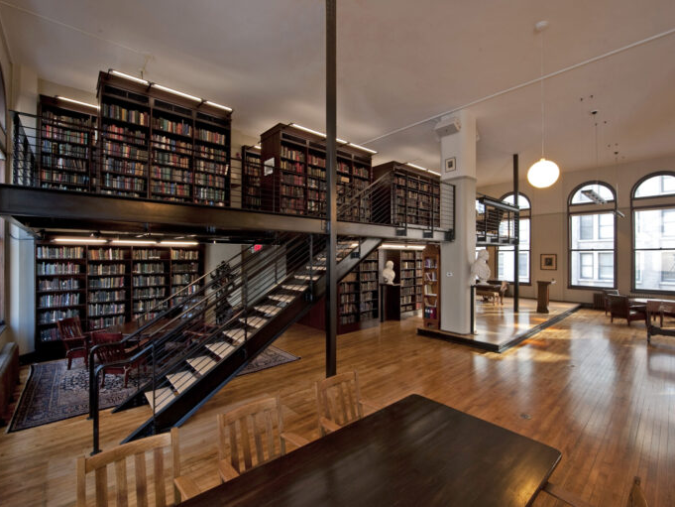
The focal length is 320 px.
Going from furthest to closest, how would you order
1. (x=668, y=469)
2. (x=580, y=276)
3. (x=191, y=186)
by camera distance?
1. (x=580, y=276)
2. (x=191, y=186)
3. (x=668, y=469)

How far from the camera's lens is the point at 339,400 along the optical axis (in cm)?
238

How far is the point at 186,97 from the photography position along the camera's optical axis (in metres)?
5.89

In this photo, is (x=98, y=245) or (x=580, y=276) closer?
(x=98, y=245)

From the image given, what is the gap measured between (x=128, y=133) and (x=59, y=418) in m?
4.38

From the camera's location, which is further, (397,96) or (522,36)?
(397,96)

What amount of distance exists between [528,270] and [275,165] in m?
10.9

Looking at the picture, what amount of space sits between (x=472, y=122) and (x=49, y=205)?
7.21 meters

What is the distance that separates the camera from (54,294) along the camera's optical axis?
565 cm

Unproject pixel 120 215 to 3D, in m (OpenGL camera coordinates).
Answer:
(-2.16, 0.37, -3.13)

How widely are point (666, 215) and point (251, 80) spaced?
12488 mm

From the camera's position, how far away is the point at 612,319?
8.61 m

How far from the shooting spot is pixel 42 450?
3021 millimetres

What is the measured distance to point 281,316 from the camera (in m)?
3.96

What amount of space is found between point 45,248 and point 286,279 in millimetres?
4446

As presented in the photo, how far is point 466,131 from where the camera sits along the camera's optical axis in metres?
6.71

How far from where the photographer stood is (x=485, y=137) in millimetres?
8147

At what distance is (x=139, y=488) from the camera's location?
1.47 m

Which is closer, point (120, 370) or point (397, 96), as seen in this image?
point (120, 370)

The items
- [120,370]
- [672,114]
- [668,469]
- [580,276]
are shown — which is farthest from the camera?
[580,276]

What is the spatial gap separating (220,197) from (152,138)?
1544 mm

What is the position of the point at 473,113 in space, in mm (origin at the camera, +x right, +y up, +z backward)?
(2884, 2969, -6750)

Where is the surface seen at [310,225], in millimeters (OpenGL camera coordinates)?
(-354, 367, -4181)
